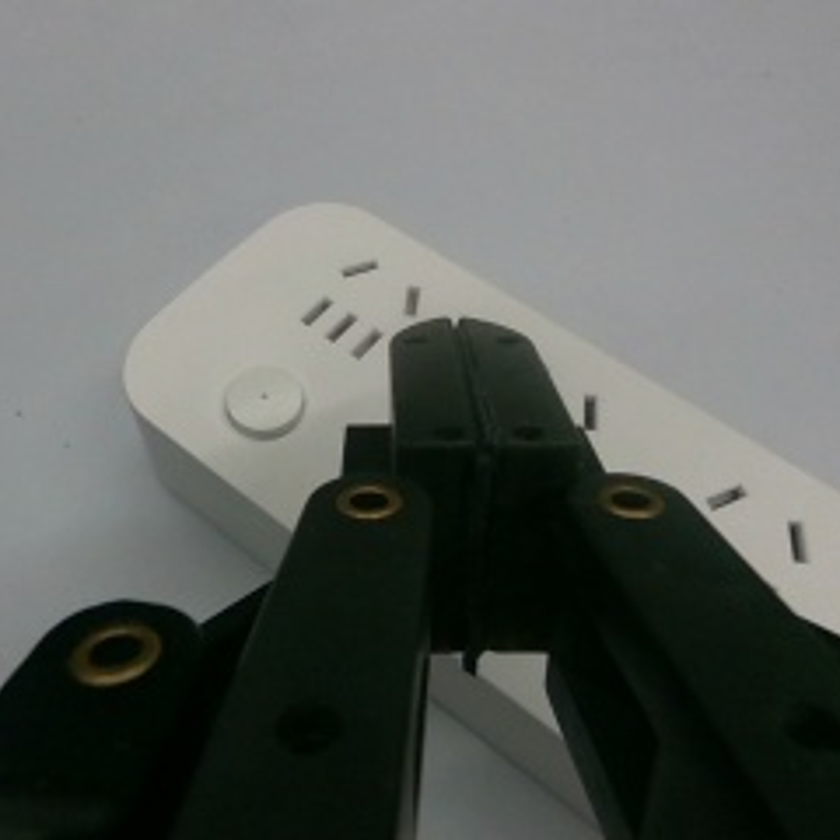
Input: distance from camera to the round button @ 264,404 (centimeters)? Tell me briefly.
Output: The distance from the camera to the round button @ 264,404 is 13.8 cm.
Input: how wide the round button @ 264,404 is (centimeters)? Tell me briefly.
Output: The span of the round button @ 264,404 from edge to edge is 1.4 cm.
